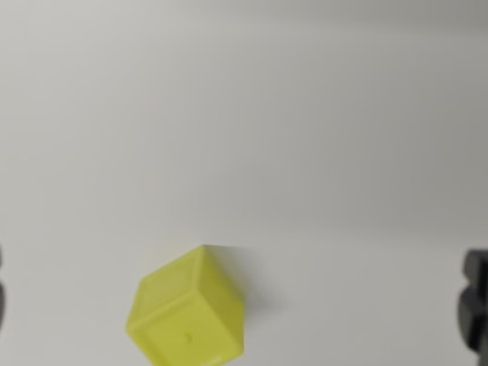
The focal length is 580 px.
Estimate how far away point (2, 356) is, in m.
0.433
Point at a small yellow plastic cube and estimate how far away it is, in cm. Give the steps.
Pixel: (185, 323)
Edges: (139, 347), (237, 290)
Size in pixels = √((237 - 139)² + (347 - 290)²) = 113 px
Physical size ≈ 7.7 cm
Distance from the camera = focal length · physical size / size in pixels = 580 · 7.7 / 113 = 39.5 cm
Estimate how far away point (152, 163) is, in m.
0.391
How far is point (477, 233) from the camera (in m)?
0.399
